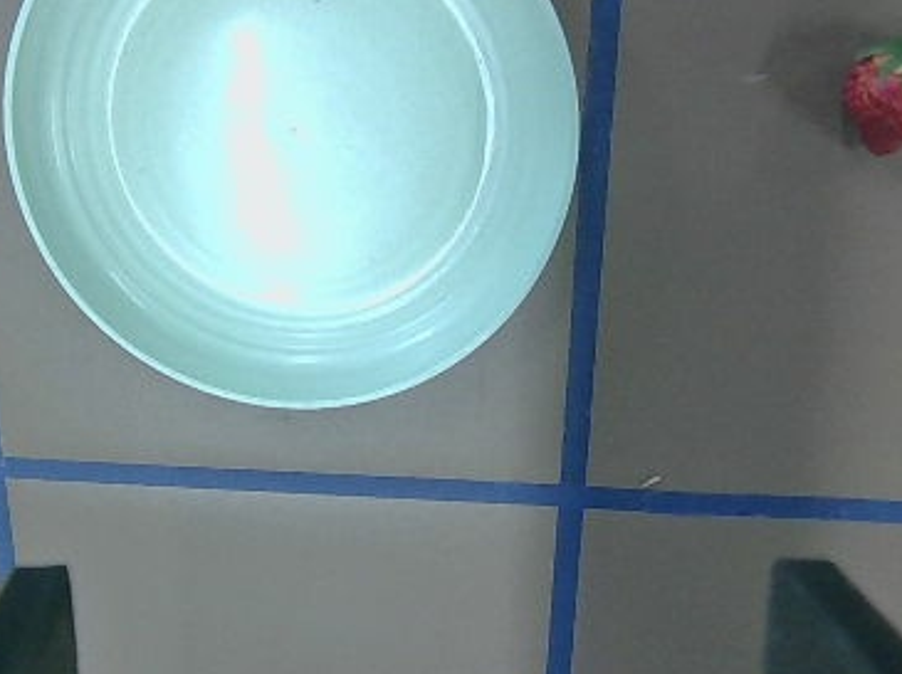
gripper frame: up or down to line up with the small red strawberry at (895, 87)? up
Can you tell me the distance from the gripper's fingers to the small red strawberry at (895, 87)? 27.9 cm
